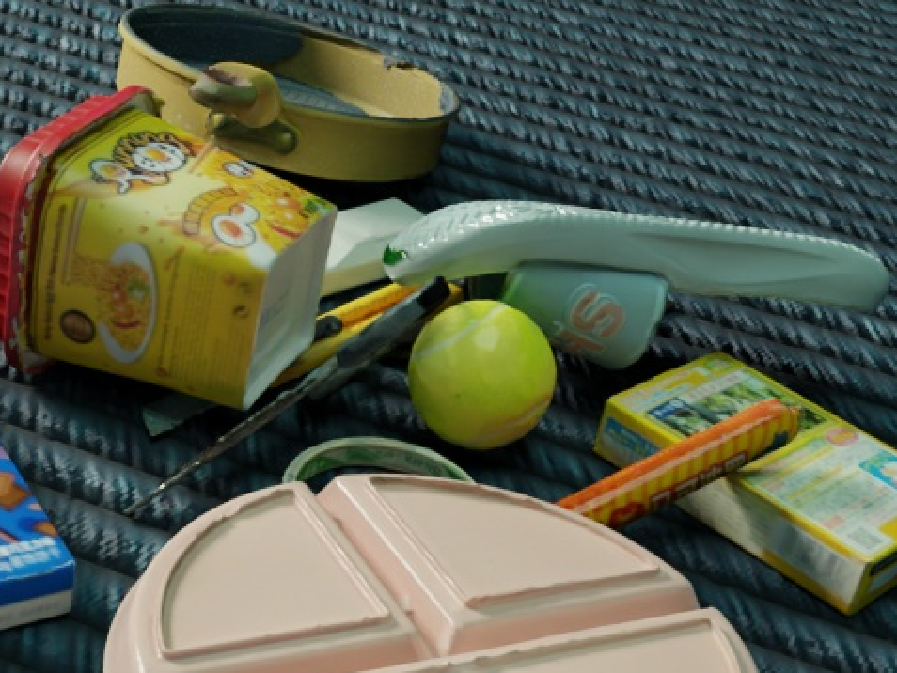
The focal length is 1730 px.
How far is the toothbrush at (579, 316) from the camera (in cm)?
86.0
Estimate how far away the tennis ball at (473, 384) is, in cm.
75.9
